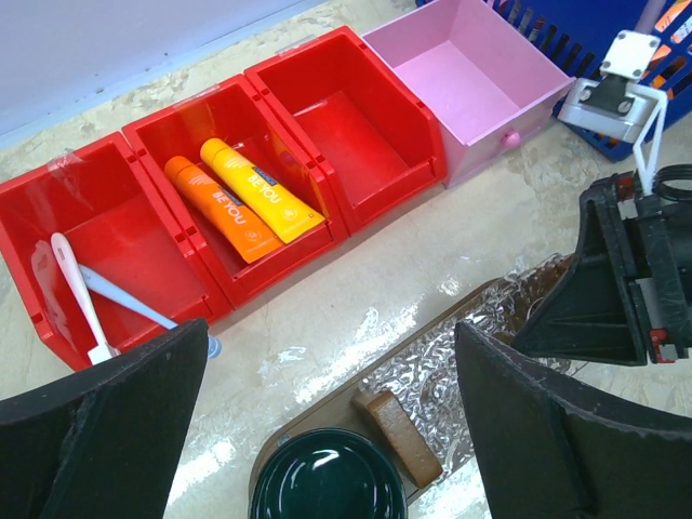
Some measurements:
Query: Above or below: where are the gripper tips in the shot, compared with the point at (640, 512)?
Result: The gripper tips appear above the point at (640, 512) in the shot.
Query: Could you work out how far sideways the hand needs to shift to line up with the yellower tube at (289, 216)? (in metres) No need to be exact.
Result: Should be 0.05m left.
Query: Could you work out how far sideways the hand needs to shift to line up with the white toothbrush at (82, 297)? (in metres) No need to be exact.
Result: Should be 0.22m left.
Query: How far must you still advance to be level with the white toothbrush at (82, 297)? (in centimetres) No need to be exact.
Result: Approximately 13cm.
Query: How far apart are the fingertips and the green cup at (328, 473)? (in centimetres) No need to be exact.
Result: The green cup at (328, 473) is 20cm away.
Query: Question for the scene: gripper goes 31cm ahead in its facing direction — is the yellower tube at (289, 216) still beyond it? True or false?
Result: false
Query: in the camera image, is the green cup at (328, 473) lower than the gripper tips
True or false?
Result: True.
